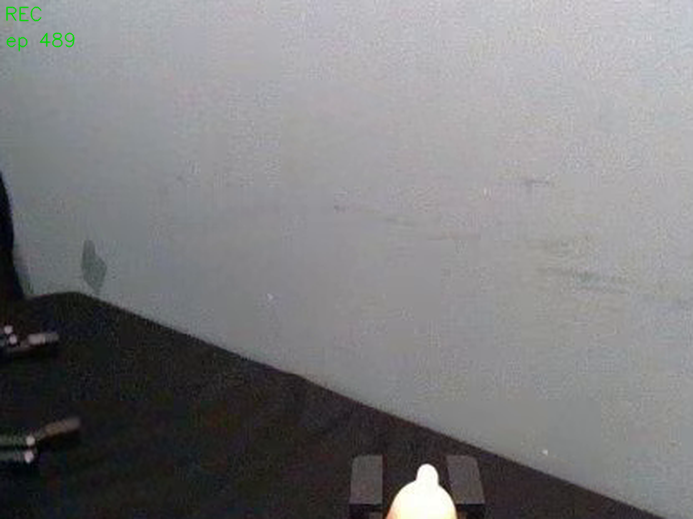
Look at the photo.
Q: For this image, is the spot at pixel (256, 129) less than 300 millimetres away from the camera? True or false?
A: false
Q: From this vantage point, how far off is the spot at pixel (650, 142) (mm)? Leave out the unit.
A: 363
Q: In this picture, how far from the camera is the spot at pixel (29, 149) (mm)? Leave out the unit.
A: 873
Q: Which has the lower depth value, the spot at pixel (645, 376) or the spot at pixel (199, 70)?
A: spot at pixel (645, 376)
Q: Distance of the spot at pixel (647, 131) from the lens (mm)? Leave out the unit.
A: 362
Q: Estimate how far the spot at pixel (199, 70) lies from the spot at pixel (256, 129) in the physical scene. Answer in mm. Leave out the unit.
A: 83
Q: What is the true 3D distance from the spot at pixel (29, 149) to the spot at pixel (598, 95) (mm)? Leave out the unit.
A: 749
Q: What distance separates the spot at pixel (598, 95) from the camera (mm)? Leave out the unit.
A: 374
